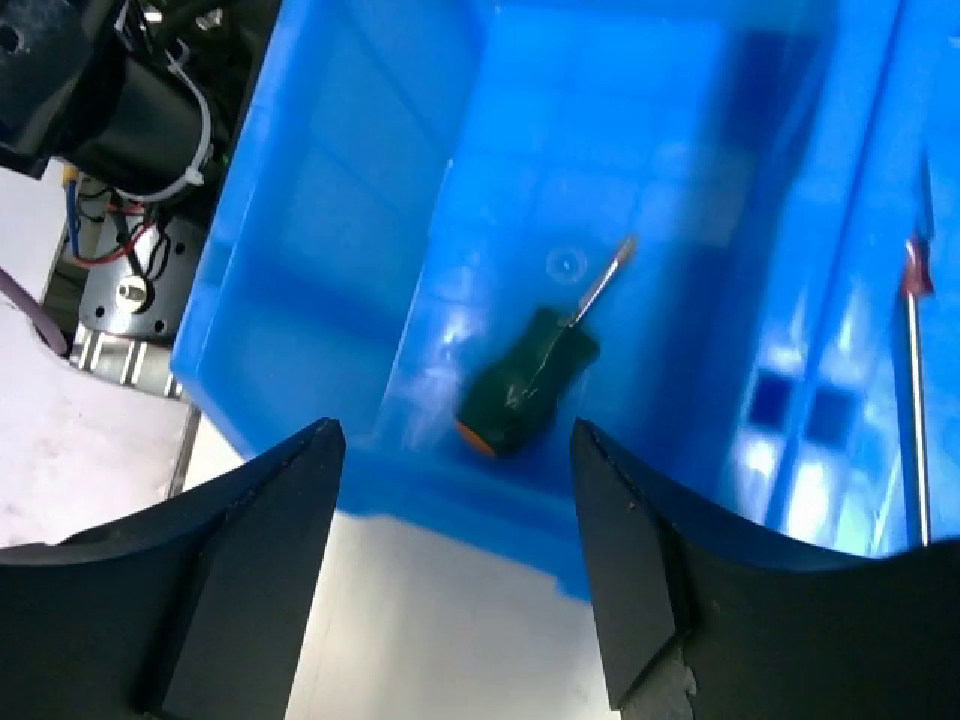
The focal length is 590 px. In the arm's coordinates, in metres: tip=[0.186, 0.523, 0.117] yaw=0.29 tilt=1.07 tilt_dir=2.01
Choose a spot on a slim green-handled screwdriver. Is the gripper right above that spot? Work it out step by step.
Slim green-handled screwdriver: at (507, 405)
Where the gripper would land: (519, 446)
Offset right in the picture: about -0.003 m
Offset up in the picture: about 0.015 m
Picture right, in the arm's axes = (cos(yaw), sin(yaw)) = (cos(0.29), sin(0.29)) = (0.958, 0.286)
Picture up, in the arm's axes = (-sin(yaw), cos(yaw)) = (-0.286, 0.958)
Move = offset right * picture right + offset up * picture up = -0.003 * (0.958, 0.286) + 0.015 * (-0.286, 0.958) = (-0.007, 0.014) m
Goal = tip + move = (0.186, 0.523) + (-0.007, 0.014) = (0.179, 0.537) m
Length of the move = sqrt((-0.007)^2 + 0.014^2) = 0.016 m
Lined up (within 0.02 m)? 0.016 < 0.02, so yes
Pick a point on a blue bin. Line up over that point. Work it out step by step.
Blue bin: at (447, 161)
Where the gripper would land: (519, 446)
Offset right in the picture: about -0.032 m
Offset up in the picture: about 0.126 m
Picture right, in the arm's axes = (cos(yaw), sin(yaw)) = (cos(0.29), sin(0.29)) = (0.958, 0.286)
Picture up, in the arm's axes = (-sin(yaw), cos(yaw)) = (-0.286, 0.958)
Move = offset right * picture right + offset up * picture up = -0.032 * (0.958, 0.286) + 0.126 * (-0.286, 0.958) = (-0.067, 0.112) m
Goal = tip + move = (0.186, 0.523) + (-0.067, 0.112) = (0.119, 0.635) m
Length of the move = sqrt((-0.067)^2 + 0.112^2) = 0.131 m
Lined up before moving (within 0.02 m)? 0.131 >= 0.02, so no
